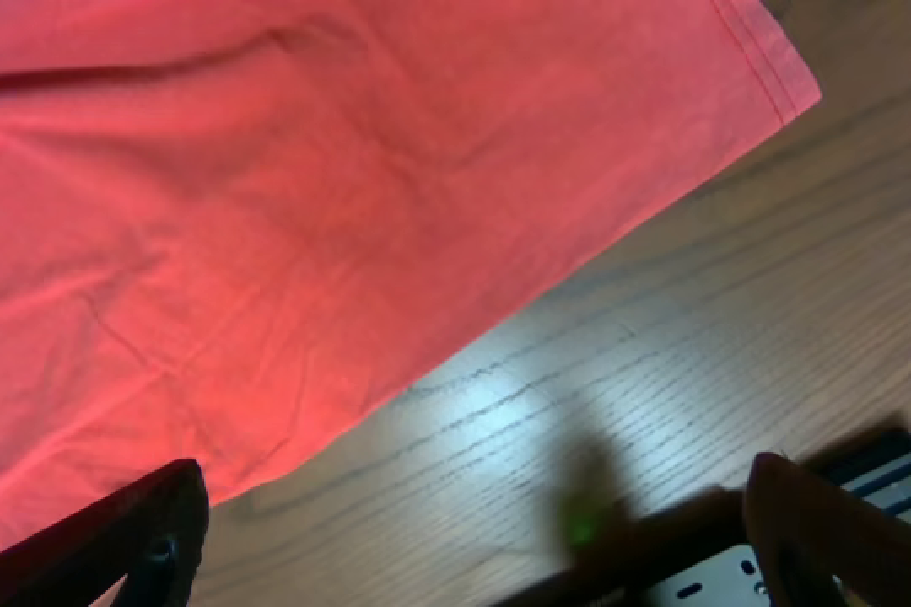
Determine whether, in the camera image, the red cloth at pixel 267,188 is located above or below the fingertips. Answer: In the camera image, the red cloth at pixel 267,188 is above the fingertips.
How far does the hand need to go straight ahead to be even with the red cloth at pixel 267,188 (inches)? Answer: Counting only the direction the gripper points, the red cloth at pixel 267,188 is ahead of the jaw tips by 8.4 in.
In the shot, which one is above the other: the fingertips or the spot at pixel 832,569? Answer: The fingertips appear above the spot at pixel 832,569 in the shot.
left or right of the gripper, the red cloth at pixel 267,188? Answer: In this image, the red cloth at pixel 267,188 sits on the gripper's left.
